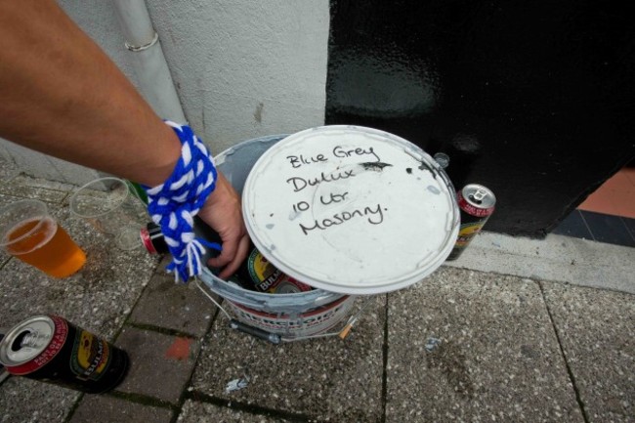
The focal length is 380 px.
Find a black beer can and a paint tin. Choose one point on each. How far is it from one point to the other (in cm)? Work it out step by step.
Black beer can: at (472, 214), depth ≈ 62.6 cm
Paint tin: at (364, 243), depth ≈ 45.1 cm
Difference in the image plane ≈ 20.4 cm
Depth difference = 62.6 − 45.1 = 17.5 cm
Total distance = √(difference in the image plane² + depth difference²) = √(20.4² + 17.5²) = 26.9 cm
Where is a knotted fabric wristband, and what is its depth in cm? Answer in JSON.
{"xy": [185, 204], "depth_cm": 40.5}
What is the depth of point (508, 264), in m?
0.761
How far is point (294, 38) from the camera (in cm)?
57.0
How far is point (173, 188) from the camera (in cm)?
38.1
